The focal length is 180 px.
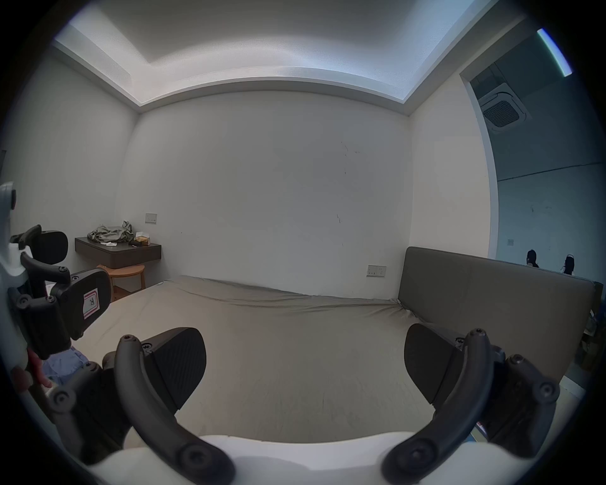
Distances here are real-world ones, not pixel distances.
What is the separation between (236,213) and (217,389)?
1.249 metres

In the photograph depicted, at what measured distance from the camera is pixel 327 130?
4.501 feet

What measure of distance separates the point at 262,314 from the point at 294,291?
1.580 ft

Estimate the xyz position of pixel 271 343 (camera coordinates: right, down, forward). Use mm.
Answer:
(-143, 460, 732)

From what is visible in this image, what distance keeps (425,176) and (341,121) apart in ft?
2.906

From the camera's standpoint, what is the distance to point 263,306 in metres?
1.107

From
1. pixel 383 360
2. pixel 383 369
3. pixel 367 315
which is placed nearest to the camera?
pixel 383 369

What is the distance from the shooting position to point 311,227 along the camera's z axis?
1.420m

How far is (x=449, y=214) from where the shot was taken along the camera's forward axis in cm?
95.2

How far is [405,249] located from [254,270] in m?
1.333

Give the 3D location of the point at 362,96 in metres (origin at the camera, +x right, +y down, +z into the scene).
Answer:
(0.572, -1.406, 1.287)

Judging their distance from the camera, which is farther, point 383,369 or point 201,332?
point 201,332

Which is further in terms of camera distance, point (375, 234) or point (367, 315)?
point (375, 234)

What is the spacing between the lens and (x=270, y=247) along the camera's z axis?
142.2 centimetres

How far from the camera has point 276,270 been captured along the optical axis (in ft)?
4.708

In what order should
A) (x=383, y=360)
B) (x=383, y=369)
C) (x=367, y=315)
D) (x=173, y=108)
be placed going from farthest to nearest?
(x=173, y=108), (x=367, y=315), (x=383, y=360), (x=383, y=369)

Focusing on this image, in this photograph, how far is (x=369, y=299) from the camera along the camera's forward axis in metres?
1.455

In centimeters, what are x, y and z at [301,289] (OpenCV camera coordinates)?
(-0.8, 38.0, 145.0)

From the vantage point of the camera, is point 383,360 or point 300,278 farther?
point 300,278

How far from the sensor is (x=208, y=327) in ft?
2.456

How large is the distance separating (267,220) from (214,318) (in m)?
0.836

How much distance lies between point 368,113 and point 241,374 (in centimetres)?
210.6

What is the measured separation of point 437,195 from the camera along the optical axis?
1081 mm
